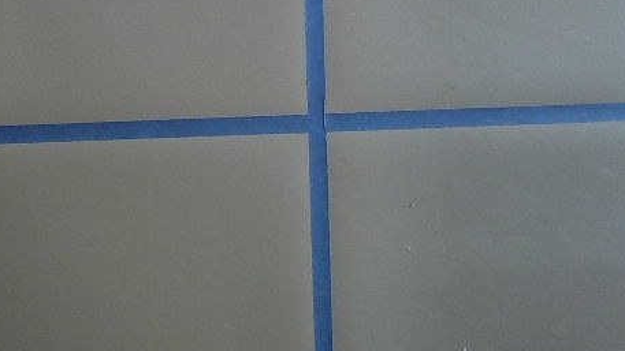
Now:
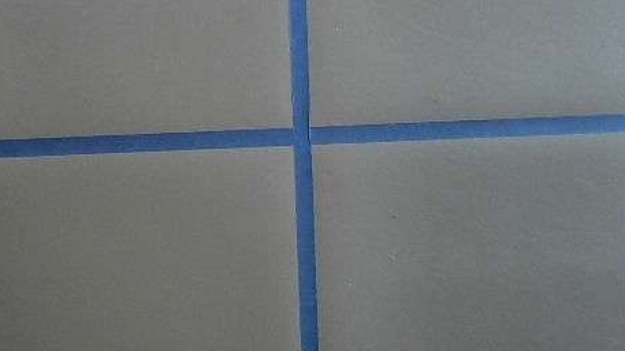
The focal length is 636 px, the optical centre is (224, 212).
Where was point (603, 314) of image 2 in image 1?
[622, 306]
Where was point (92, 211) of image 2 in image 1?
[102, 198]
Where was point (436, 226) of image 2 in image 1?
[453, 215]
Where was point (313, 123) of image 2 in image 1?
[329, 110]
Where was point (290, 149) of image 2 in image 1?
[305, 136]
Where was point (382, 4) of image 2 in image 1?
out of view
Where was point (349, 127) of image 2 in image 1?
[365, 114]
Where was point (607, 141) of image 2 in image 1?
out of view
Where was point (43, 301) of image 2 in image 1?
[51, 290]
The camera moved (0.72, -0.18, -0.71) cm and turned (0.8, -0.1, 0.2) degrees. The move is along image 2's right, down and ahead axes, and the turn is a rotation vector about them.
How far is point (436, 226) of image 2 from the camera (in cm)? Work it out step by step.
Same point in image 1: (453, 215)
Lens distortion: small
Corrected for the turn = (453, 215) rotated by (-0.8, 0.1, -0.2) degrees = (454, 223)
Parallax in x = 454 − 436 = 18 px
Pixels from centre = 454 − 224 = 230 px
Depth = (focal length × move right − pixels from centre × move ahead) / parallax = (636 × 0.72 − 230 × (-0.71)) / 18 = (457.92 − (-163.3)) / 18 = 621.22 / 18 = 34.5 cm
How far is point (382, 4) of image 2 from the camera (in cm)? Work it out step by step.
Same point in image 1: out of view, so can't triangulate
Depth ≈ 34.6 cm
